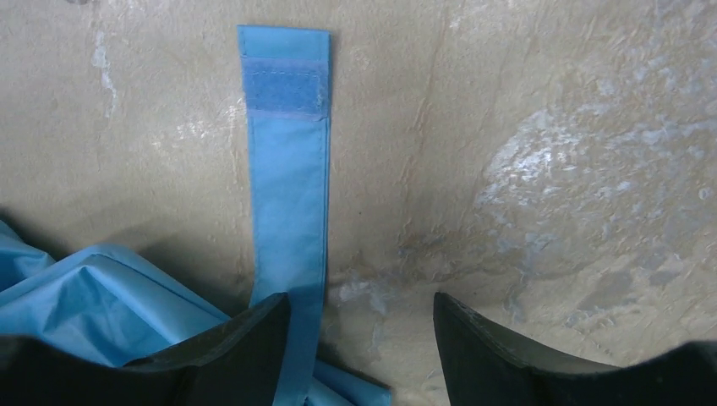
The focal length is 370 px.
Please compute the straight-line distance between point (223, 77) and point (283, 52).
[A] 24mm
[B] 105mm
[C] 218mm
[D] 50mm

[A] 24mm

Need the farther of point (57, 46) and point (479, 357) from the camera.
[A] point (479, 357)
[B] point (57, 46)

[B] point (57, 46)

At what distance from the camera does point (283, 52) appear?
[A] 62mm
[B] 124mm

[B] 124mm

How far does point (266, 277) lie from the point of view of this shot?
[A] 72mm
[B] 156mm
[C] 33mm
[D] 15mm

[B] 156mm

